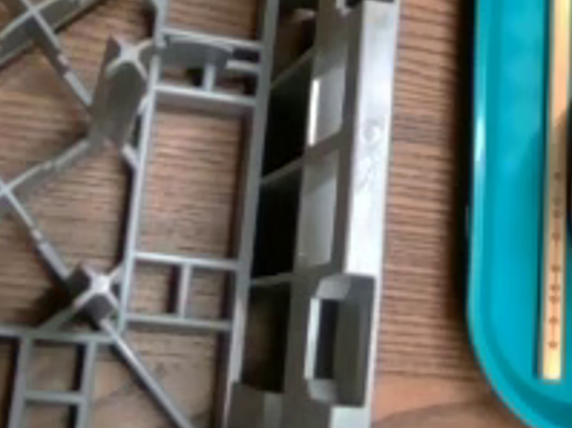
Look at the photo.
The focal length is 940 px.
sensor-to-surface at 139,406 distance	28.8 cm
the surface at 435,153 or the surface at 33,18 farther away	The surface at 435,153
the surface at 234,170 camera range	30.5 cm
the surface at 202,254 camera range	29.9 cm
